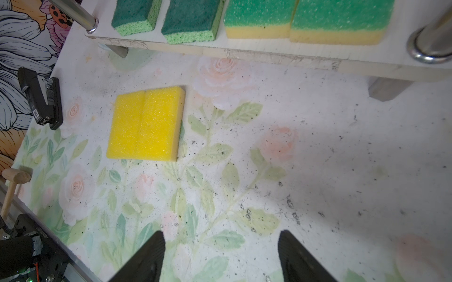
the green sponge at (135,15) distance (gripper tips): 281 millimetres
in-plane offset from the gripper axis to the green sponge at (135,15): left 115 millimetres; up 144 millimetres
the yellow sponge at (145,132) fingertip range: 222 millimetres
